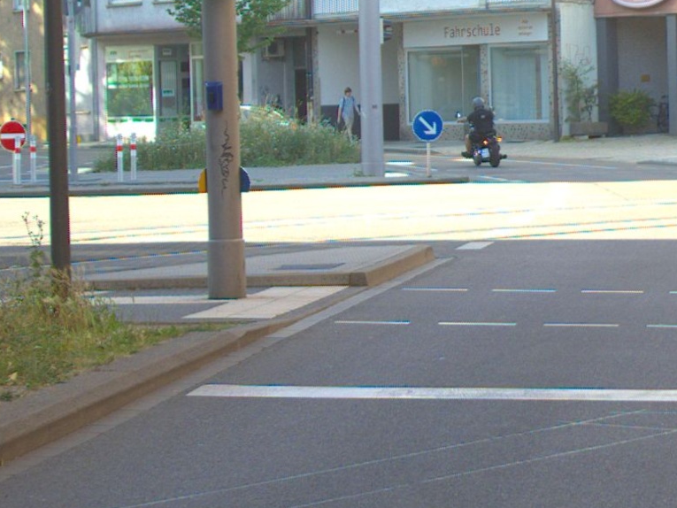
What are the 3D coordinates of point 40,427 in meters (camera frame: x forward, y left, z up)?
(13.04, 1.27, -0.73)

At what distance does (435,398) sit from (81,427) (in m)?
2.25

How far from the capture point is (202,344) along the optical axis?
16.8 m

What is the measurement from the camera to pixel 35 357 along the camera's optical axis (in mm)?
15414

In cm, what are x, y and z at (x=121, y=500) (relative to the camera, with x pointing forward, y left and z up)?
(1139, 81, -91)

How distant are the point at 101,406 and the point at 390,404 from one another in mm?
1590

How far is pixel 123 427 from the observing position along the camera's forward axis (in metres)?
13.9

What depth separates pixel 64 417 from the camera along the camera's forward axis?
44.0ft

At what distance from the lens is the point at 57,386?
14464mm

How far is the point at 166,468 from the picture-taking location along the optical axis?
40.9 feet

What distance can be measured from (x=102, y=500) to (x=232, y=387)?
4027 millimetres

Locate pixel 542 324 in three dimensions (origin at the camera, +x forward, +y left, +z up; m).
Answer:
(19.25, -1.29, -0.44)

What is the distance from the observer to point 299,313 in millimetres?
19590

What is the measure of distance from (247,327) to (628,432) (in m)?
4.86

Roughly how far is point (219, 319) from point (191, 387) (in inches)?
154

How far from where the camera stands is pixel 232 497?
11.5 m

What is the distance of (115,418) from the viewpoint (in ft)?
47.0
